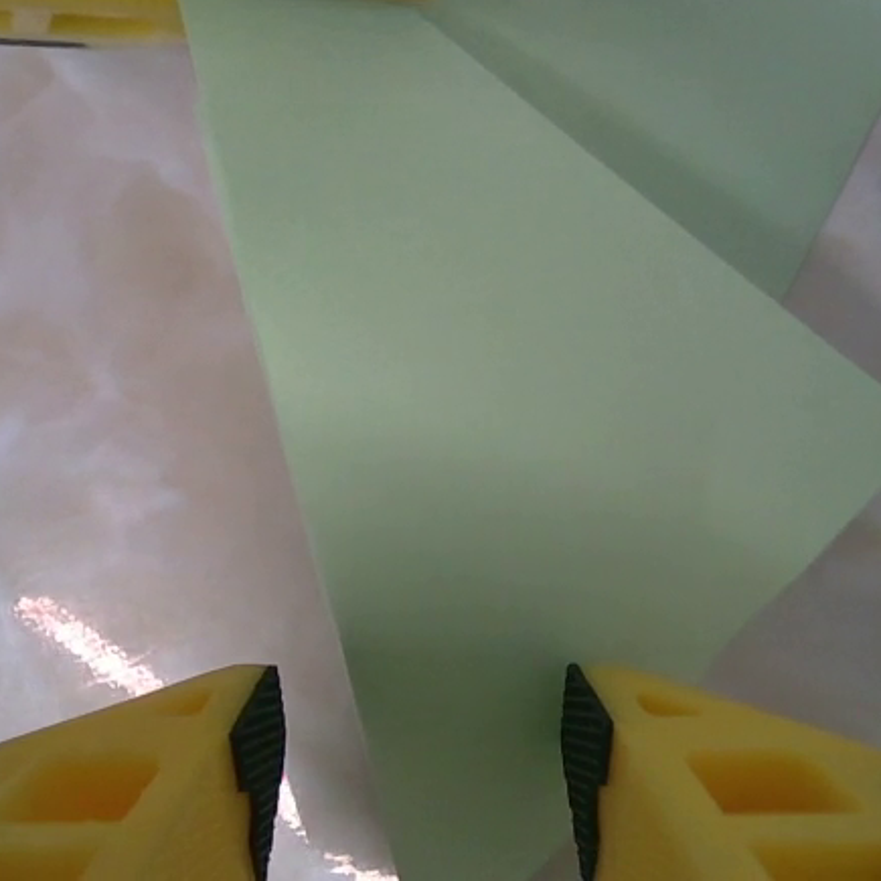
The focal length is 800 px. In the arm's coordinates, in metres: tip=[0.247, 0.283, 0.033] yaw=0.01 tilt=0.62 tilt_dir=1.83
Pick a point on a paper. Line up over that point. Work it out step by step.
Paper: pixel (717, 49)
Spot straight below the gripper: (451, 669)
Gap right in the picture ≈ 0.042 m
Gap up in the picture ≈ 0.093 m
Picture right, in the arm's axes = (cos(yaw), sin(yaw)) = (cos(0.01), sin(0.01)) = (1.000, 0.010)
Picture up, in the arm's axes = (-sin(yaw), cos(yaw)) = (-0.010, 1.000)
Move = gap right · picture right + gap up · picture up = 0.042 · (1.000, 0.010) + 0.093 · (-0.010, 1.000) = (0.041, 0.093) m
Target = tip + move = (0.247, 0.283) + (0.041, 0.093) = (0.288, 0.376) m
Length of the move = √(0.041² + 0.093²) = 0.102 m
Already lined up (within 0.02 m)? 0.102 ≥ 0.02, so no
